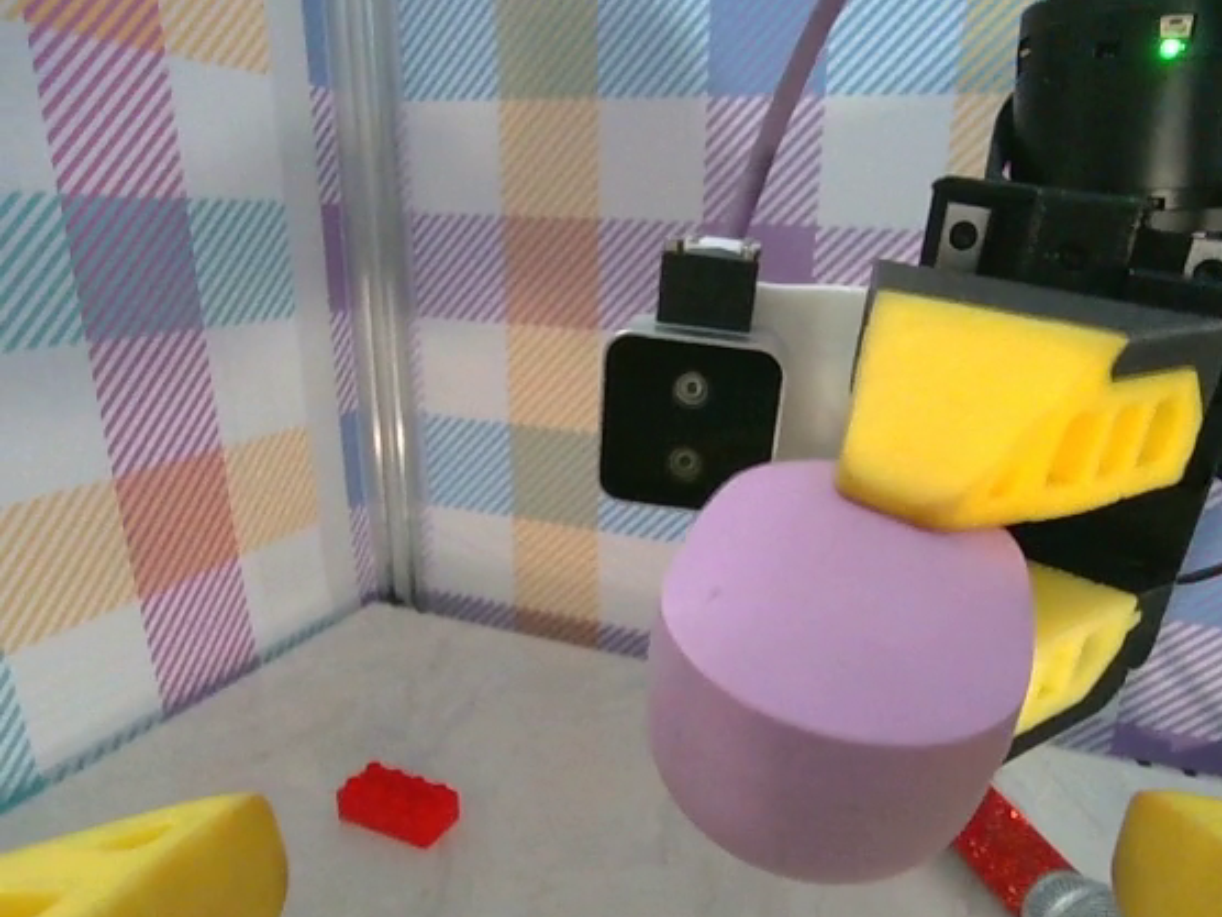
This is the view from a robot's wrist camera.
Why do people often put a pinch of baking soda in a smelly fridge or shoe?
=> Baking soda helps absorb and neutralise unpleasant odours.
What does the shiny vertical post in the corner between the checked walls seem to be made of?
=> Metal
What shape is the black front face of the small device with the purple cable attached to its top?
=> Square with rounded corners
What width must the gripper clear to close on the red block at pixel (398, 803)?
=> My estimate is 3.5 centimeters.
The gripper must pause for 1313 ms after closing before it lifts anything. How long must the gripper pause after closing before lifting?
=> 1313 ms
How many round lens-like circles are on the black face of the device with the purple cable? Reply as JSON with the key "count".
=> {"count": 2}
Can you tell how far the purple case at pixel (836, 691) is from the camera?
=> The depth is 8.0 centimeters.
